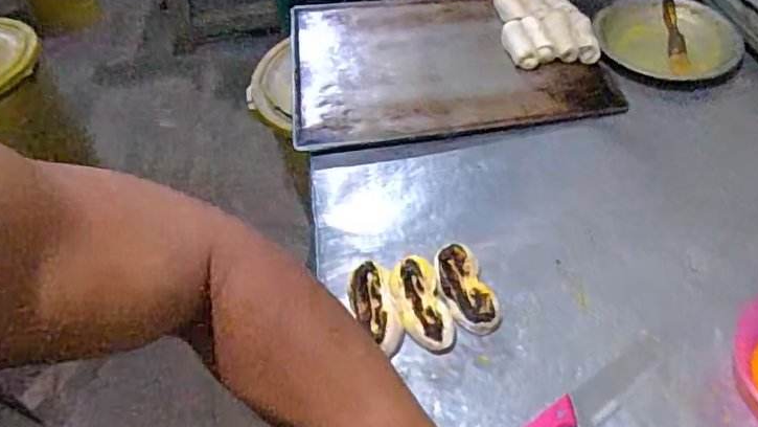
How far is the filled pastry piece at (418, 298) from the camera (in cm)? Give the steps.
Opposite edges: (404, 257), (440, 353)
Physical span ≈ 10.2 cm
Span in the image = √((440 − 404)² + (353 − 257)²) = 103 px
Focal length ≈ 590 px
Depth = focal length × physical span ÷ span in the image = 590 × 10.2 ÷ 103 = 58.4 cm
